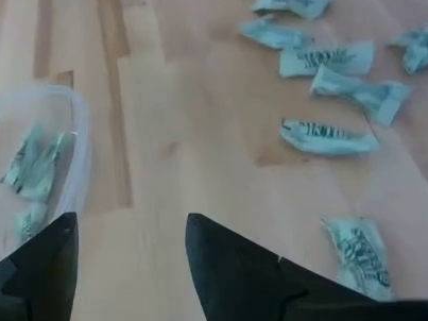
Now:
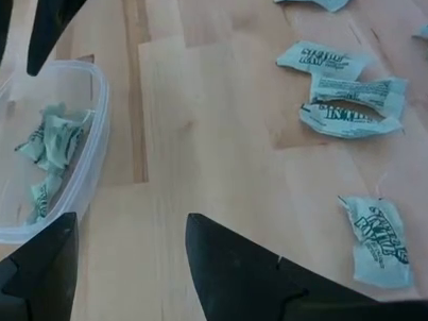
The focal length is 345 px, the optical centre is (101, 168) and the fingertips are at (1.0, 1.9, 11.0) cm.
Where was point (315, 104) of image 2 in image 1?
[295, 121]
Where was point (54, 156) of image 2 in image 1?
[37, 183]
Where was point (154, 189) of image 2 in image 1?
[140, 214]
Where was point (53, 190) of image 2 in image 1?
[39, 219]
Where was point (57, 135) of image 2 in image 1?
[39, 159]
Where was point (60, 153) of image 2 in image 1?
[42, 179]
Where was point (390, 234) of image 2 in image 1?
[371, 257]
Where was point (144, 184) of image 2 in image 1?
[130, 209]
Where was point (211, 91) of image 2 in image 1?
[193, 109]
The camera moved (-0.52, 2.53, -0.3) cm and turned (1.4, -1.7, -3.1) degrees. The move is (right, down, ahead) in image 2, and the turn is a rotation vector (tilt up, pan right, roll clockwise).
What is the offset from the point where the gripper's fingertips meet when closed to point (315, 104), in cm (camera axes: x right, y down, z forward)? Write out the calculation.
Match in image 1: (295, 121)
Lens distortion: small
Without the rotation = (295, 121) rotated by (-1.4, 1.7, 3.1) degrees = (310, 140)
Disparity in y = 140 - 104 = 36 px
Pixels from centre = 140 - 168 = -28 px
Depth = (focal length * move down - pixels from centre * move ahead) / disparity = (345 * 2.53 - (-28) * (-0.3)) / 36 = (872.85 - 8.4) / 36 = 864.45 / 36 = 24.0 cm
Right of the camera ≈ 15.1 cm
Down from the camera ≈ -4.5 cm
From the fingertips = (right, down, depth) - fingertips = (15.1, -4.5, 24.0) - (1.0, 1.9, 11.0) = (14.1, -6.4, 13.0) cm
Is that point where the fingertips would close? no
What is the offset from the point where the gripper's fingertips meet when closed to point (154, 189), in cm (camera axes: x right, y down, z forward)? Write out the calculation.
Match in image 1: (140, 214)
Lens distortion: small
Without the rotation = (140, 214) rotated by (-1.4, 1.7, 3.1) degrees = (148, 225)
Disparity in y = 225 - 189 = 36 px
Pixels from centre = 225 - 168 = 57 px
Depth = (focal length * move down - pixels from centre * move ahead) / disparity = (345 * 2.53 - 57 * (-0.3)) / 36 = (872.85 - (-17.1)) / 36 = 889.95 / 36 = 24.7 cm
Right of the camera = (x - centre x) * depth / focal length = (154 - 101) * 24.7 / 345 = 3.8 cm
Down from the camera = (y - centre y) * depth / focal length = (189 - 168) * 24.7 / 345 = 1.5 cm
From the fingertips = (right, down, depth) - fingertips = (3.8, 1.5, 24.7) - (1.0, 1.9, 11.0) = (2.8, -0.4, 13.7) cm
Is that point where the fingertips would close? no
